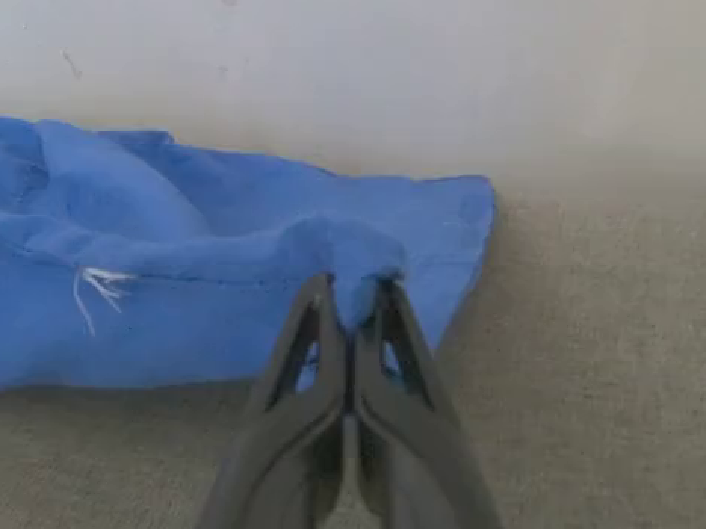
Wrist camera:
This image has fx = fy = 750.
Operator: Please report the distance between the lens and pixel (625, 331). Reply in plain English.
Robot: From the lens, pixel (625, 331) is about 28.1 cm away.
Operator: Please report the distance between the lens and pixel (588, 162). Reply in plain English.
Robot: From the lens, pixel (588, 162) is about 44.0 cm away.
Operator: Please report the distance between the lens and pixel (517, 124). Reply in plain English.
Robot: From the lens, pixel (517, 124) is about 43.4 cm away.
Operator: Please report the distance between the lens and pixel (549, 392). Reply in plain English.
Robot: From the lens, pixel (549, 392) is about 26.5 cm away.
